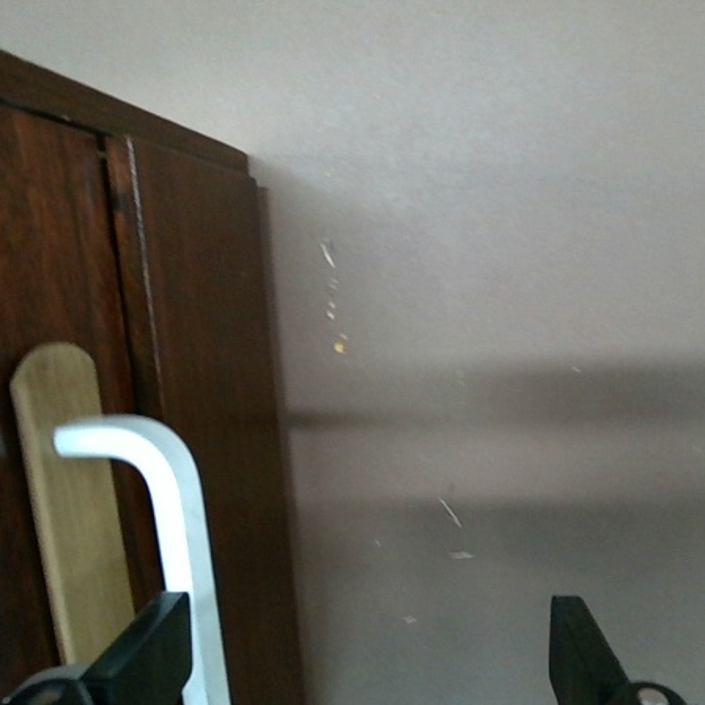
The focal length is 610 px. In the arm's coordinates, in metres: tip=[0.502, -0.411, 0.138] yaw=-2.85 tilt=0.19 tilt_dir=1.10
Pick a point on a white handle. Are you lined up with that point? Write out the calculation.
White handle: at (139, 441)
Spot straight below the gripper: (428, 438)
Error right in the picture ≈ -0.057 m
Error up in the picture ≈ 0.050 m
Picture right, in the arm's axes = (cos(yaw), sin(yaw)) = (cos(-2.85), sin(-2.85)) = (-0.958, -0.287)
Picture up, in the arm's axes = (-sin(yaw), cos(yaw)) = (0.287, -0.958)
Move = error right × picture right + error up × picture up = -0.057 × (-0.958, -0.287) + 0.050 × (0.287, -0.958) = (0.069, -0.032) m
Goal = tip + move = (0.502, -0.411) + (0.069, -0.032) = (0.571, -0.443) m
Length of the move = √(0.069² + (-0.032)²) = 0.076 m
Lined up (within 0.02 m)? 0.076 ≥ 0.02, so no
